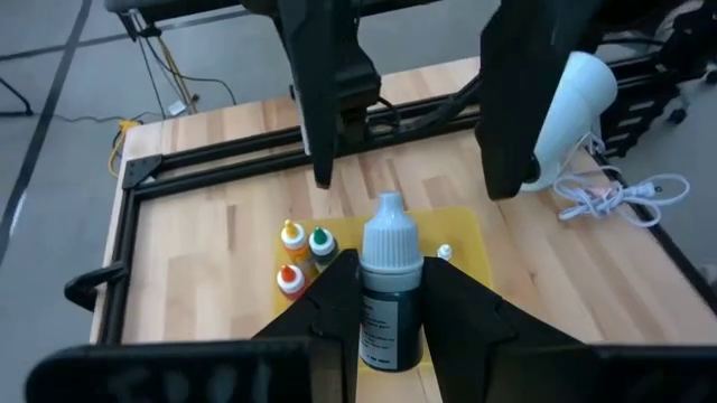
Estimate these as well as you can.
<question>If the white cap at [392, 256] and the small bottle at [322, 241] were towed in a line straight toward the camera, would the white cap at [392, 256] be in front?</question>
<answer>yes</answer>
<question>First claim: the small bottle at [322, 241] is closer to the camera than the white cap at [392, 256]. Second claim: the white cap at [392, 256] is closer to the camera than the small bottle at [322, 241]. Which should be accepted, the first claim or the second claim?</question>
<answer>the second claim</answer>
